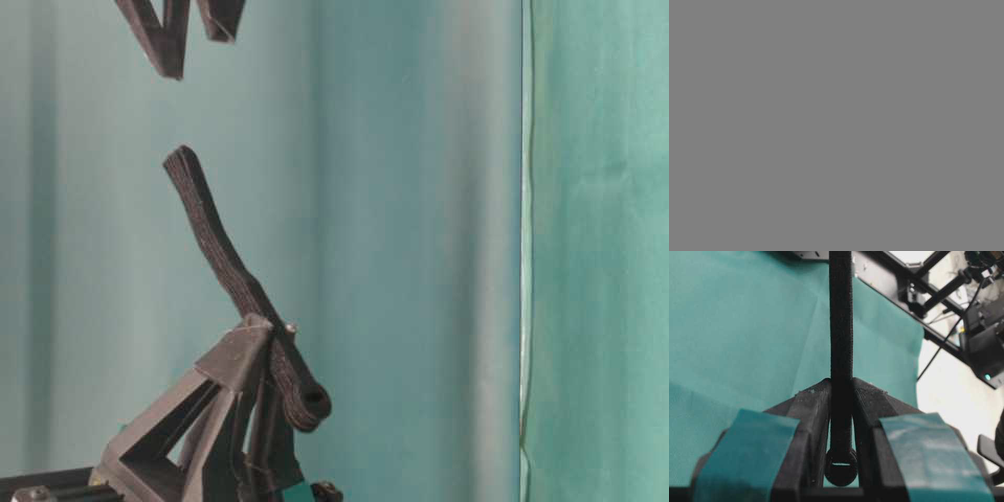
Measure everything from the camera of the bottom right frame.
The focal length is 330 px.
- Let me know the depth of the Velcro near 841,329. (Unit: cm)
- About 14.4 centimetres from the camera.
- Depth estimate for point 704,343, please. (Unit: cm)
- Maybe 41.4 centimetres.
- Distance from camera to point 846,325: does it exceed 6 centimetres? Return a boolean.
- True
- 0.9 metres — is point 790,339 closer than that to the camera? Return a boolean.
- True
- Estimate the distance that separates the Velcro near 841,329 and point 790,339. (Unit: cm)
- Around 37.1 centimetres, point to point.
